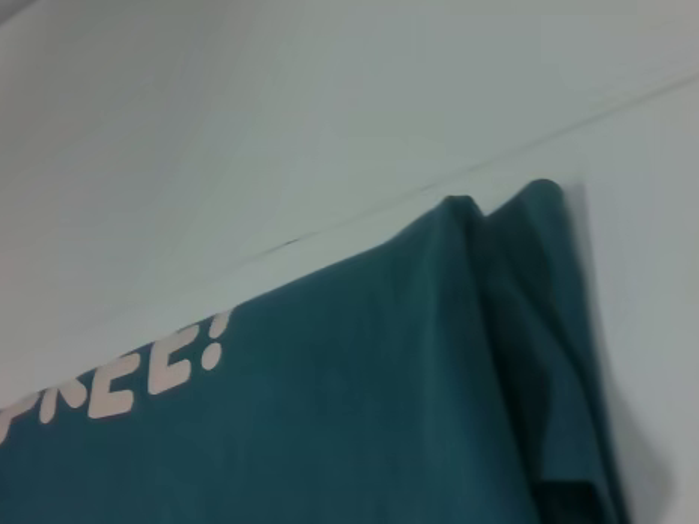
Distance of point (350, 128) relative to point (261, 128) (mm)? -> 85 mm
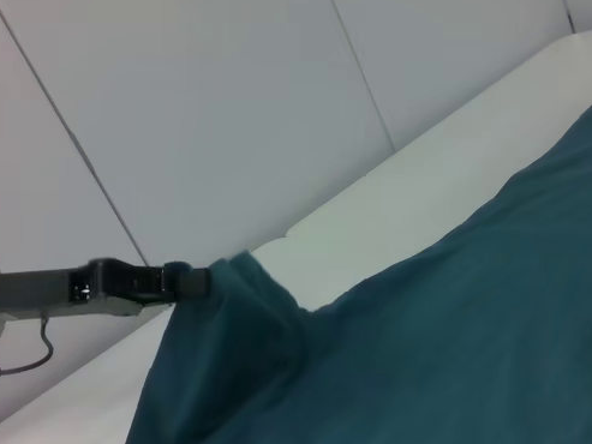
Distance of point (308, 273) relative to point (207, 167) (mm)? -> 211 mm
